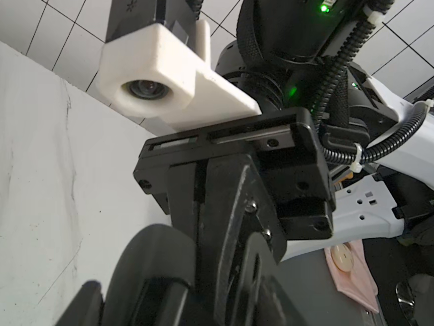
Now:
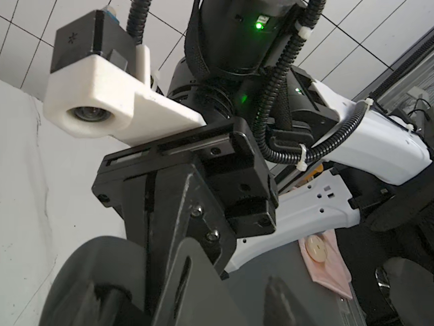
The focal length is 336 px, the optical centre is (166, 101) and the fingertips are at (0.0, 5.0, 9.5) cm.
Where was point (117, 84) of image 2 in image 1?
[179, 59]
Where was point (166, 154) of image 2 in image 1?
[216, 143]
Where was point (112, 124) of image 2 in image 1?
[169, 103]
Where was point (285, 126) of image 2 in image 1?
[342, 123]
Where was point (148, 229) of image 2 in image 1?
[197, 221]
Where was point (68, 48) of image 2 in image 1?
[126, 16]
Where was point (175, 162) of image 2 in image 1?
[229, 151]
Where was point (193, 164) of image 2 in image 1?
[249, 155]
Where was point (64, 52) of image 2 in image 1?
[121, 20]
